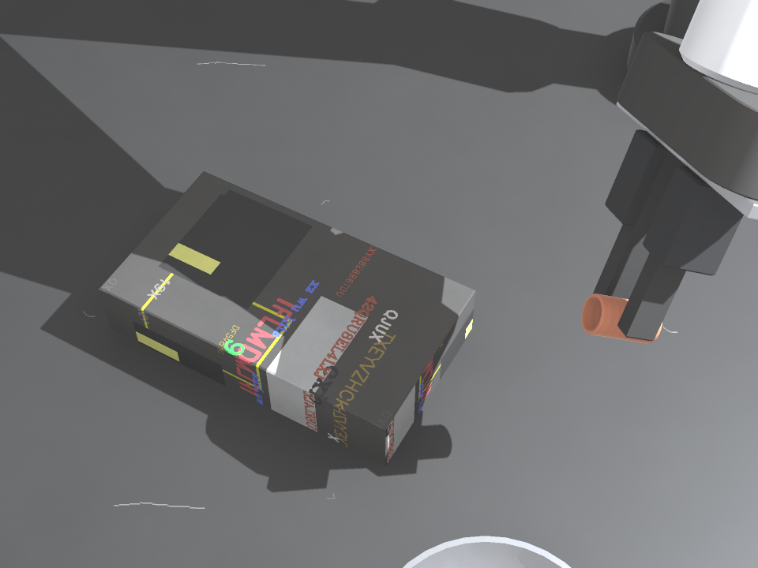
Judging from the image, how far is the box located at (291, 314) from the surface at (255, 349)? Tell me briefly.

28 millimetres

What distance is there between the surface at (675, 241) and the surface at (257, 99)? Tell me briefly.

Best guess: 367 millimetres.

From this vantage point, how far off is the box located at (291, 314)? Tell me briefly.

Its depth is about 612 millimetres.

